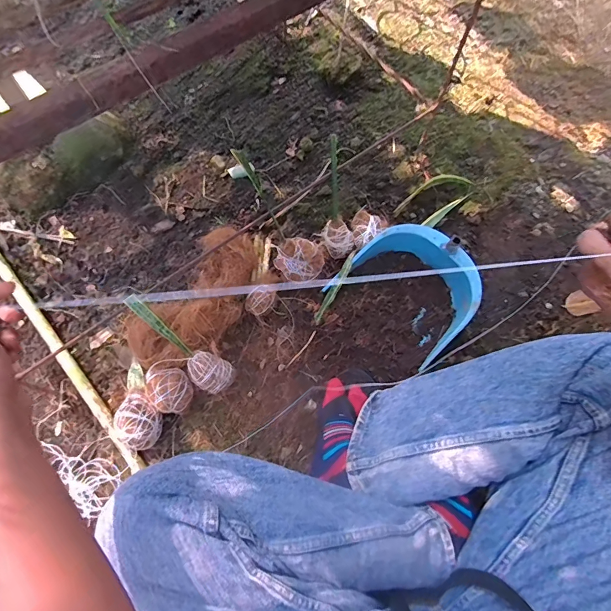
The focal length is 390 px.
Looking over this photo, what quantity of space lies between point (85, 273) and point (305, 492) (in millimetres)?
612

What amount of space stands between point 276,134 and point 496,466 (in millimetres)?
819

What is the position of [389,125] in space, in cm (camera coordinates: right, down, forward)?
(21.3, -45.4, 99.4)

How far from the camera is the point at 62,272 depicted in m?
0.792

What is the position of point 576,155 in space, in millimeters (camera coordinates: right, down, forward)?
(702, -387, 1020)

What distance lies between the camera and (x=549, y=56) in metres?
1.151

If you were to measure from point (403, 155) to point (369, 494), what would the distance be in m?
0.767

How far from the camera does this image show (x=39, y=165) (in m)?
0.826

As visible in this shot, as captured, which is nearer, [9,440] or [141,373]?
[9,440]

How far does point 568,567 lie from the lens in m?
0.431

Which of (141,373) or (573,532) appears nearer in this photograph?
(573,532)

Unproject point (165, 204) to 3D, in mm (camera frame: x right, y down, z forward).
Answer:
(-306, -221, 861)

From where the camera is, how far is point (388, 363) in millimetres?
737

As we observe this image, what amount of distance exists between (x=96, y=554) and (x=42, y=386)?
480 millimetres

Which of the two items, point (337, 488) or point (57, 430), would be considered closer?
point (337, 488)

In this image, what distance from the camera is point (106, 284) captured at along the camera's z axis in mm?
786

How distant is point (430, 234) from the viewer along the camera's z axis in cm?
78.1

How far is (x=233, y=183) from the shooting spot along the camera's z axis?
0.885 meters

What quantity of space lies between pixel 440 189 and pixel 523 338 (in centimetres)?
38.3

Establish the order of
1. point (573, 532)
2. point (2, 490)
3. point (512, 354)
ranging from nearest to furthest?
point (2, 490) < point (573, 532) < point (512, 354)

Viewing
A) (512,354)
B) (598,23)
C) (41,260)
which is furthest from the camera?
(598,23)

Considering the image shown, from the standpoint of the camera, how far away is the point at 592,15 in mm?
1240

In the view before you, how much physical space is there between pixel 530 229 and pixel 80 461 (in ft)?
3.426
